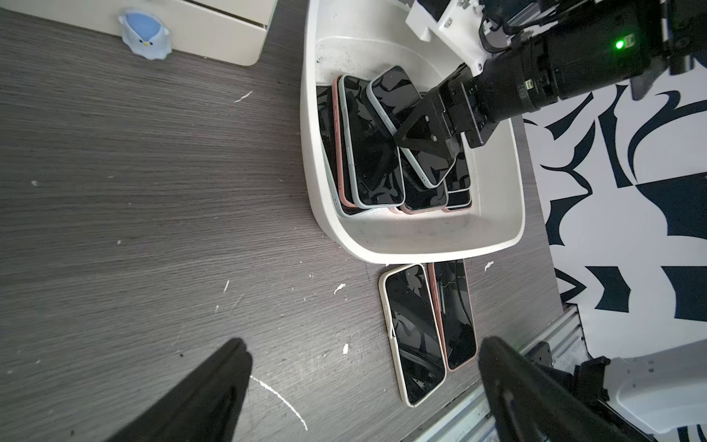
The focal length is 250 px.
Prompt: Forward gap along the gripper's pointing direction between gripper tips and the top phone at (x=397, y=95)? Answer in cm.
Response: 27.5 cm

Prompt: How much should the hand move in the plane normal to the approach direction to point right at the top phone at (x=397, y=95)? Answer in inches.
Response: right 1.9 in / up 2.8 in

